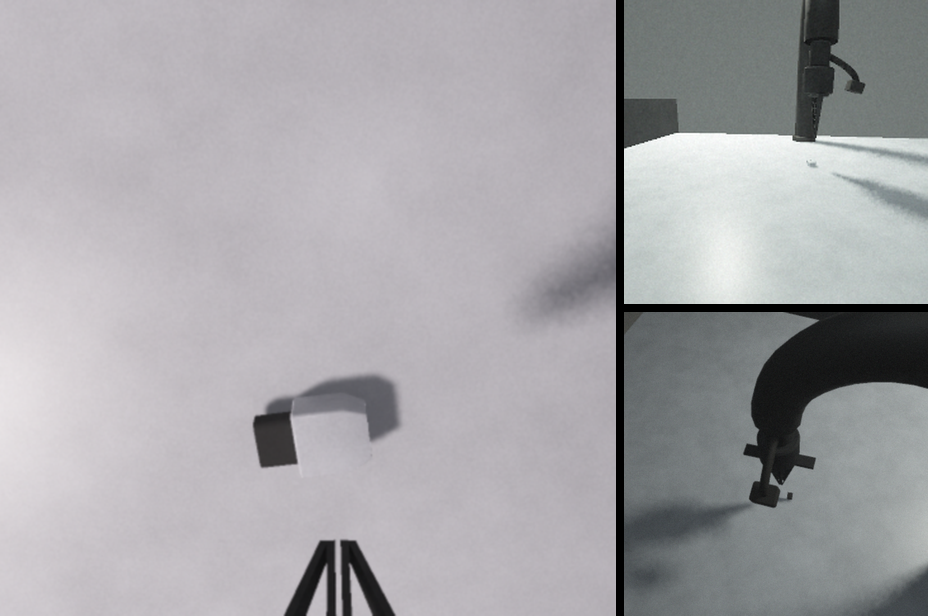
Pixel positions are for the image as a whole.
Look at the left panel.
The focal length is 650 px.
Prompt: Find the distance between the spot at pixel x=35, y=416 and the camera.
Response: It's about 19.0 cm away.

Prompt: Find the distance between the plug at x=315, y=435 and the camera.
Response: It's about 17.5 cm away.

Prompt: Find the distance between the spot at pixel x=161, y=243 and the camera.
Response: It's about 17.4 cm away.

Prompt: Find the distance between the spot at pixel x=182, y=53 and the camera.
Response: It's about 16.1 cm away.

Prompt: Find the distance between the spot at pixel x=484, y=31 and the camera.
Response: It's about 15.6 cm away.

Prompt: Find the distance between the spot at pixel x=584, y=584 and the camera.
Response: It's about 19.8 cm away.

